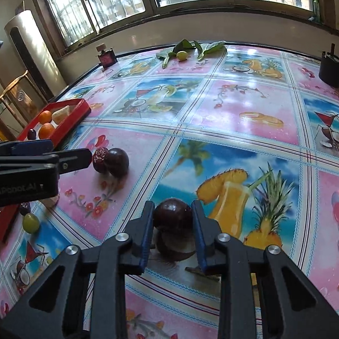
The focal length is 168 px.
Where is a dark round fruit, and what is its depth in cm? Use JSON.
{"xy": [172, 216], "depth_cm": 10.4}
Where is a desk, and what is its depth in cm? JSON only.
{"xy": [242, 115], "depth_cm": 17.7}
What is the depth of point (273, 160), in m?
0.134
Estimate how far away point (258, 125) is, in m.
0.163
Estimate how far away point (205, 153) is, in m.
0.157
